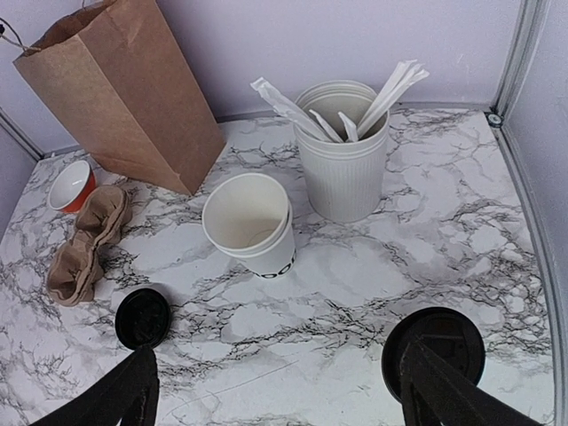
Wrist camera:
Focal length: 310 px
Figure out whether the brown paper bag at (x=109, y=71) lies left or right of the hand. Pretty sure it's left.
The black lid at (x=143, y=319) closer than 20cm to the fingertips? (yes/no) No
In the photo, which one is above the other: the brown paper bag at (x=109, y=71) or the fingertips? The brown paper bag at (x=109, y=71) appears above the fingertips in the photo.
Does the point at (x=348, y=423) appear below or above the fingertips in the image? The point at (x=348, y=423) appears below the fingertips in the image.
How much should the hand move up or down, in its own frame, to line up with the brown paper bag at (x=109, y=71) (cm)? Move 10.3cm up.
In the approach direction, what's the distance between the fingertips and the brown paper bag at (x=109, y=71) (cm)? 26.0cm.
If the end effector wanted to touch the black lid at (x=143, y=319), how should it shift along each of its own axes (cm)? Move 18.8cm left, 22.0cm down and 21.9cm forward.
